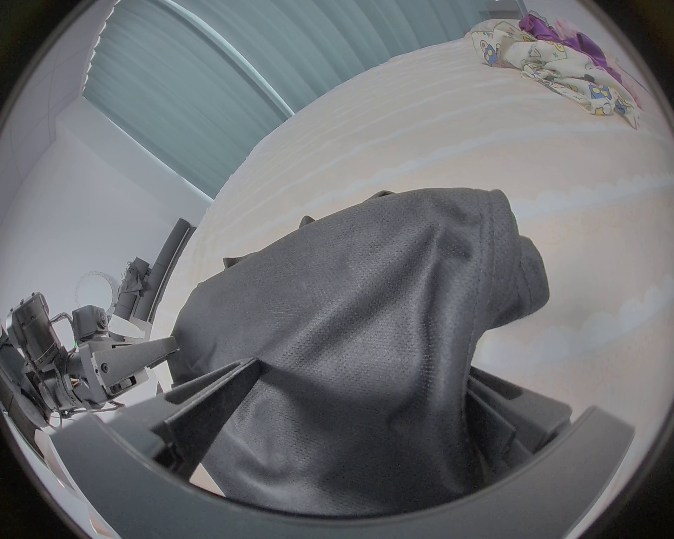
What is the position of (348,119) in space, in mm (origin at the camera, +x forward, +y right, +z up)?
(283, 22, 283)

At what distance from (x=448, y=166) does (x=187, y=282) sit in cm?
55.4

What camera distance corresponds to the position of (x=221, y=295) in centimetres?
14.6

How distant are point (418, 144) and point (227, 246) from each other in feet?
1.073

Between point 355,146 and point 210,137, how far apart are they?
193.7cm

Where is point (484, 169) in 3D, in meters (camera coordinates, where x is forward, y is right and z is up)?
(0.095, 0.104, 0.070)

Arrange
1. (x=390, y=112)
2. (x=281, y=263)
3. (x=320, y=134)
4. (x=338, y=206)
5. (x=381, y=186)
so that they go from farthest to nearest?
(x=320, y=134), (x=390, y=112), (x=338, y=206), (x=381, y=186), (x=281, y=263)

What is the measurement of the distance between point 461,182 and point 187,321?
28.5cm

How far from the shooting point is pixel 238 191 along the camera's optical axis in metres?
0.504

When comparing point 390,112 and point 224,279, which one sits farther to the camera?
point 390,112

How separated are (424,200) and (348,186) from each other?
110mm

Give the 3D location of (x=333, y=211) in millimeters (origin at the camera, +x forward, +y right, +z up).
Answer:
(165, -3, 55)

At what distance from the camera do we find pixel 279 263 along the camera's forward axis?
0.381 feet

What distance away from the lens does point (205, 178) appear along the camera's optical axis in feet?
5.503

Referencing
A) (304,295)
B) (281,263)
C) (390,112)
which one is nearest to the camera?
(304,295)

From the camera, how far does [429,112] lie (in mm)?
160

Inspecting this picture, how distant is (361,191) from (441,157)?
0.249ft

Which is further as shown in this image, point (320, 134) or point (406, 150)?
point (320, 134)

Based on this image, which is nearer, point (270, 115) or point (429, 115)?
point (429, 115)

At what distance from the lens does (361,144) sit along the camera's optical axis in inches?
8.00

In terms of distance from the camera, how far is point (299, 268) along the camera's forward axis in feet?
0.342

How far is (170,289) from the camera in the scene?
52.2cm

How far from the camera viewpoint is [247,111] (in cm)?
109.7
